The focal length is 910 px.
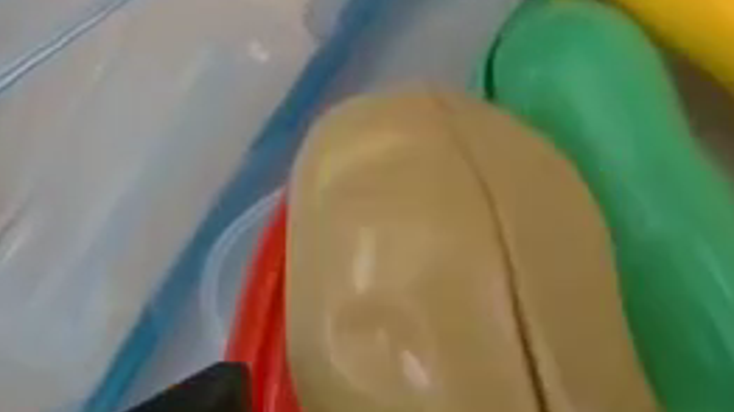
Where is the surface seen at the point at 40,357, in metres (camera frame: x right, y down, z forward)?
(-0.061, 0.028, 0.173)

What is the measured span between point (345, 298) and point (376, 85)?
7.3 cm

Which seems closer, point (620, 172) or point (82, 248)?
point (620, 172)

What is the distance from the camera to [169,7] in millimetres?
177

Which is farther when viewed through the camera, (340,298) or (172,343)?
(172,343)

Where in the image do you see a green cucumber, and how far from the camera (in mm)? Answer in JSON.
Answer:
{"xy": [673, 298], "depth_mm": 111}

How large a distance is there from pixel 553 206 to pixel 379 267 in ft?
0.07

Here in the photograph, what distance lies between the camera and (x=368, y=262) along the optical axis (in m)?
0.10

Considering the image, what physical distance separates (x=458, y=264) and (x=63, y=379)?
10.2 centimetres

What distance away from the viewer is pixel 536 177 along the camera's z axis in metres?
0.10

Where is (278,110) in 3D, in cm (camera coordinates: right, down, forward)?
(-1.6, -1.7, 17.0)

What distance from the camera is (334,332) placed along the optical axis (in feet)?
0.33

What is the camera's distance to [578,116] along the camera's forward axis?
0.12 m

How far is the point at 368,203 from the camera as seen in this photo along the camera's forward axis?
0.331 feet

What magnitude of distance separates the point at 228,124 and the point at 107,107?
0.02m

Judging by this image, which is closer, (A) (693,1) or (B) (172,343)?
(A) (693,1)

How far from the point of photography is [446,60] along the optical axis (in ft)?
0.54

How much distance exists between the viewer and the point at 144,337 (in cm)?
17.0
